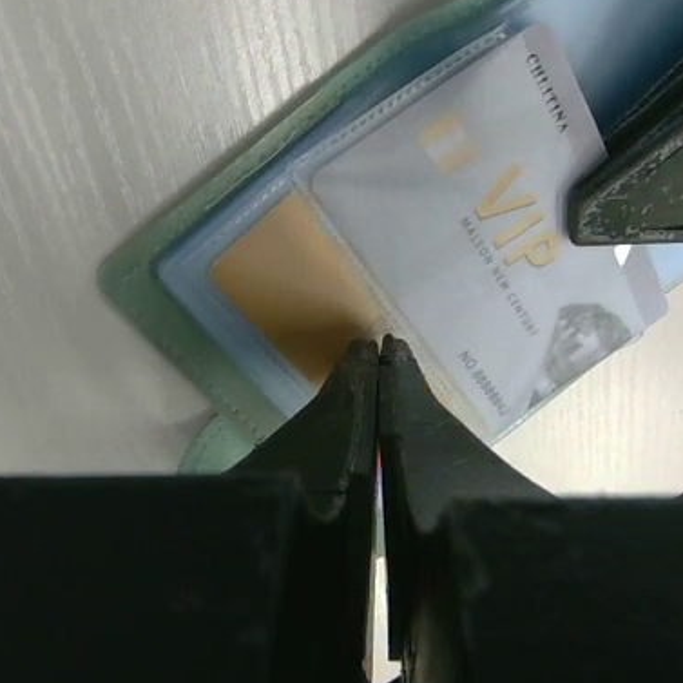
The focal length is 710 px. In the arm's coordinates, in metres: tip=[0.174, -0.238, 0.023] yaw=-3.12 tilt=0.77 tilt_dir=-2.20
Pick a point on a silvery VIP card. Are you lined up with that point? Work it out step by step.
Silvery VIP card: pixel (444, 200)
Going straight down, the gripper lands at: (352, 338)
Offset right in the picture ≈ 0.014 m
Offset up in the picture ≈ 0.033 m
Picture right, in the arm's axes = (cos(yaw), sin(yaw)) = (cos(-3.12), sin(-3.12)) = (-1.000, -0.022)
Picture up, in the arm's axes = (-sin(yaw), cos(yaw)) = (0.022, -1.000)
Move = offset right × picture right + offset up × picture up = 0.014 × (-1.000, -0.022) + 0.033 × (0.022, -1.000) = (-0.013, -0.033) m
Goal = tip + move = (0.174, -0.238) + (-0.013, -0.033) = (0.161, -0.271) m
Distance to move = √((-0.013)² + (-0.033)²) = 0.035 m
Lined up (within 0.02 m)? 0.035 ≥ 0.02, so no
